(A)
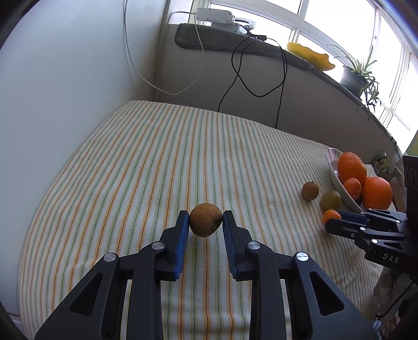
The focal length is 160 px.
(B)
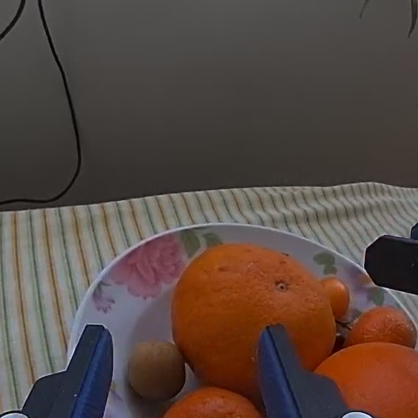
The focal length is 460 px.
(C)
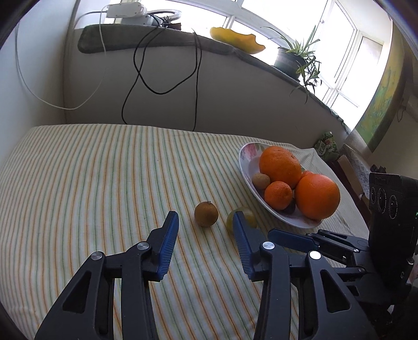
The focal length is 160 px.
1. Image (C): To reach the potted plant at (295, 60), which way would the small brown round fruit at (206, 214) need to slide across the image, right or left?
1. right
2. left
1.
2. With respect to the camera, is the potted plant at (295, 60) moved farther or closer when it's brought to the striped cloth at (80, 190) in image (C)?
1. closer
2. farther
1.
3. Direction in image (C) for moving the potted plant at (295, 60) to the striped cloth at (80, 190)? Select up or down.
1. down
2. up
1.
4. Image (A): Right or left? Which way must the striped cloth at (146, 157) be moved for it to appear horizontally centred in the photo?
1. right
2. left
1.
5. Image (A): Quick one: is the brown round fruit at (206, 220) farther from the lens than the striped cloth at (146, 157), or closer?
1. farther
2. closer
2.
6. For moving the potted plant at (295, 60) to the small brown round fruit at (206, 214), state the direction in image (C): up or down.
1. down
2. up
1.
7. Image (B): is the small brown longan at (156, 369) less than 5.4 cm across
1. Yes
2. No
1.
